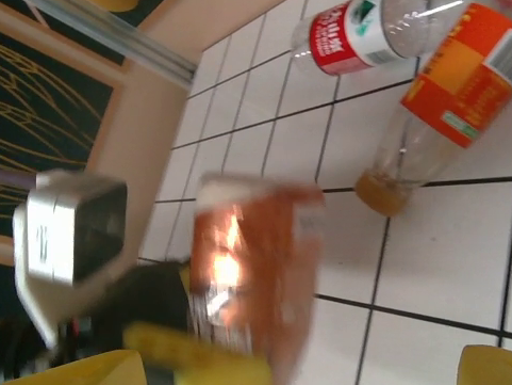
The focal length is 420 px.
> Does a push to the right in the image carry the held bottle at (249,294) toward or away from the red-labelled bottle at (372,23)?
(A) away from
(B) toward
B
> To push the red-labelled bottle at (372,23) away from the held bottle at (249,294), which side of the red-labelled bottle at (372,23) does my hand go on, right or left, from the camera's view?
(A) left
(B) right
A
> In a depth map coloured red for near and blue for far, would the red-labelled bottle at (372,23) be redder than the held bottle at (249,294)?
(A) yes
(B) no
B
> If your eyes travel up the frame, which of the held bottle at (249,294) or the red-labelled bottle at (372,23) is the final one they meet?
(A) the held bottle
(B) the red-labelled bottle
B
